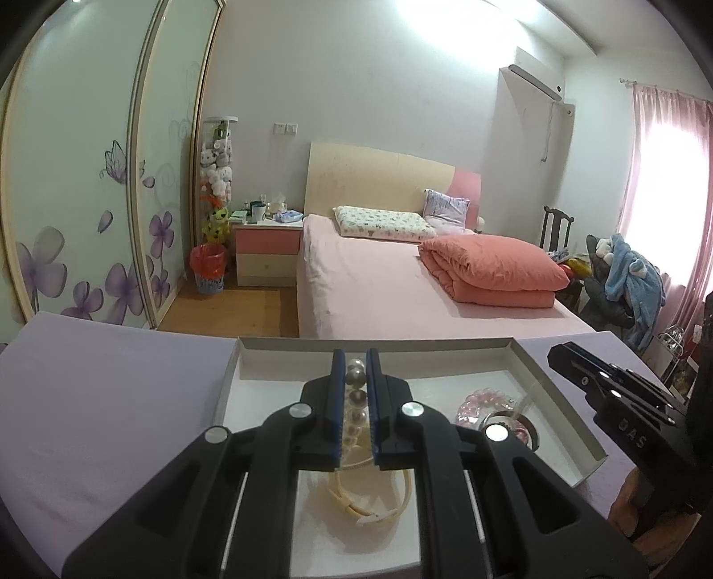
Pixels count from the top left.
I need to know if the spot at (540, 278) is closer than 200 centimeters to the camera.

Yes.

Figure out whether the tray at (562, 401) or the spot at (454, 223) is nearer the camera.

The tray at (562, 401).

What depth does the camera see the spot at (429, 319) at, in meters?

0.987 meters.

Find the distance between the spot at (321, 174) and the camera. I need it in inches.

71.9 inches.

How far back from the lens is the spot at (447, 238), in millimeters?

1283 millimeters.

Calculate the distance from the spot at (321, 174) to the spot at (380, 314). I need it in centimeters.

129.4 centimeters.

